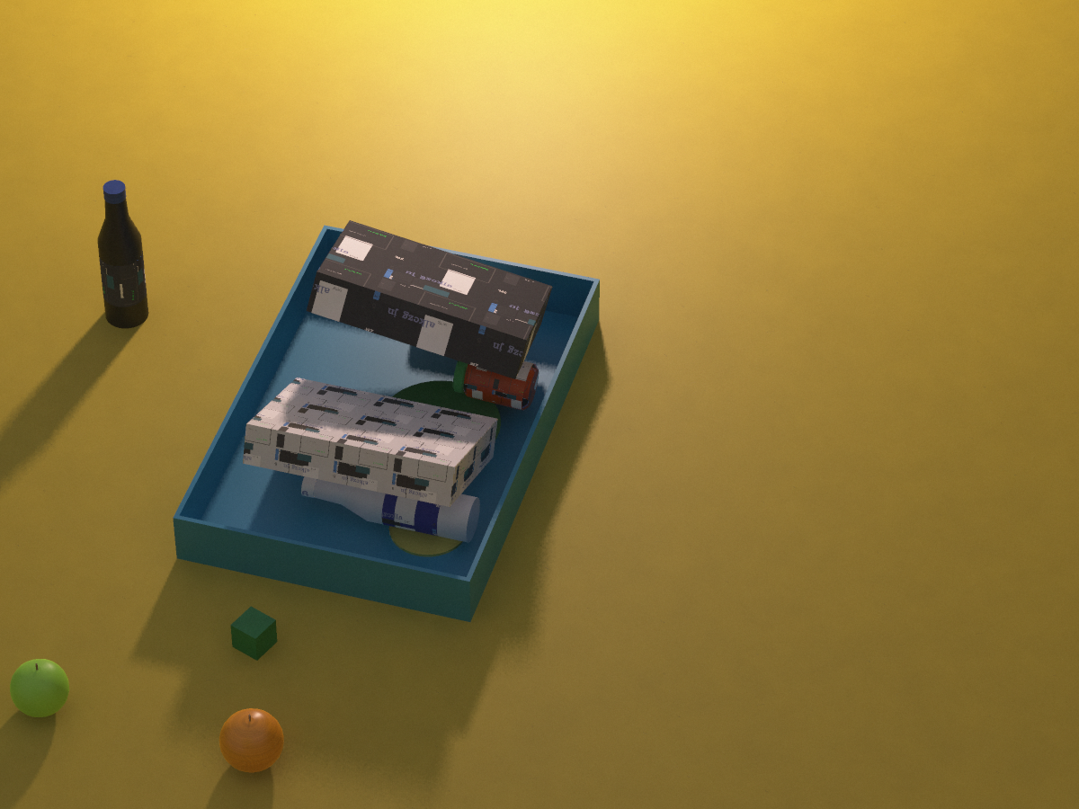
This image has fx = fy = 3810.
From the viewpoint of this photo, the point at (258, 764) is 4.65 metres away.
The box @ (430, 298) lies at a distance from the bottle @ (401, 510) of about 0.30 metres.
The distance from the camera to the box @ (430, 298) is 5.04 metres.
